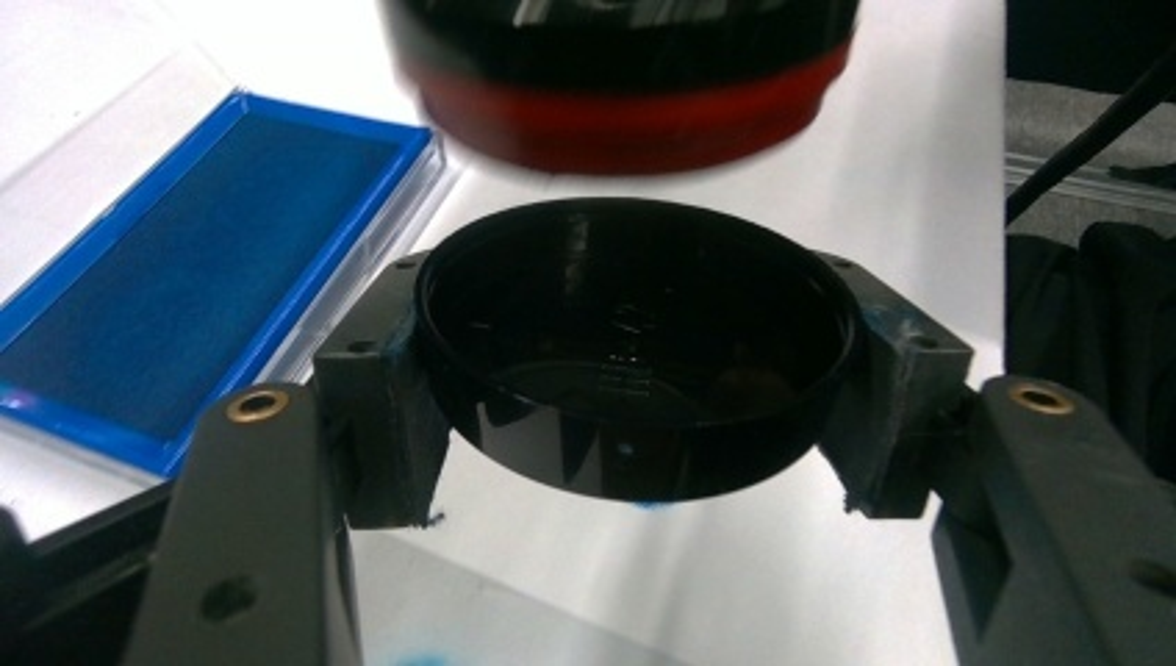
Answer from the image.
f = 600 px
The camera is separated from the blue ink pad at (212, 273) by 180 mm.
